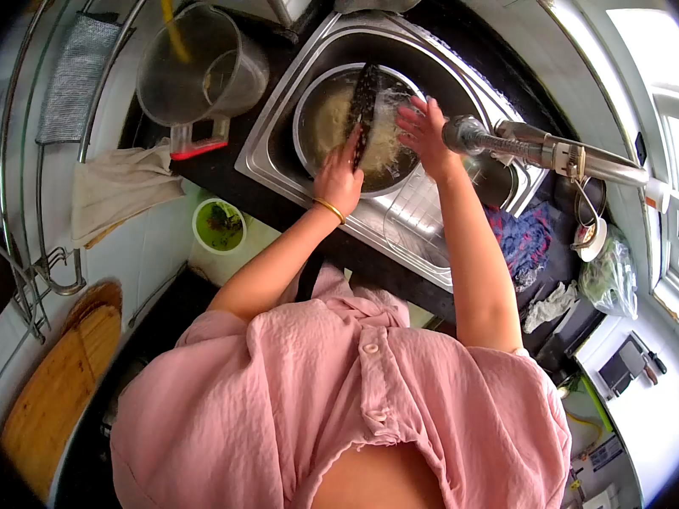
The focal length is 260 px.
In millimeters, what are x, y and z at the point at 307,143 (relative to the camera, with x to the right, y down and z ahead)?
(-71, -243, 532)

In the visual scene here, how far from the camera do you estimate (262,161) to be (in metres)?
0.45

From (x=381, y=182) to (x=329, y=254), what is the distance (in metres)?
0.20

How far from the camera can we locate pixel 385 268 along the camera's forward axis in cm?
59.0

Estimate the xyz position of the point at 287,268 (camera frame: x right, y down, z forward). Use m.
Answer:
(-0.076, 0.021, 0.373)

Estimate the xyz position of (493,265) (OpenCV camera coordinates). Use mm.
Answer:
(202, 16, 300)

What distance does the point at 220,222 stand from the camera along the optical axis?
44.14 inches

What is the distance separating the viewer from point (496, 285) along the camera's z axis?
29.2 cm

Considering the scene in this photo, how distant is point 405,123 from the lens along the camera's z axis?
0.41 m

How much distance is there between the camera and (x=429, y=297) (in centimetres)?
60.5

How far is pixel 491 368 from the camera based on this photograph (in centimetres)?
20.5

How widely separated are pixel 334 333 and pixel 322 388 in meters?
0.07

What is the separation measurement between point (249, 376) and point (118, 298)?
0.71 meters

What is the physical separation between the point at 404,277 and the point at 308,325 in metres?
0.38

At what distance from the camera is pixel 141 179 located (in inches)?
14.98

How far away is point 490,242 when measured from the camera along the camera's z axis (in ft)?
1.02

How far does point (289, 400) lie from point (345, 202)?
29.8 cm
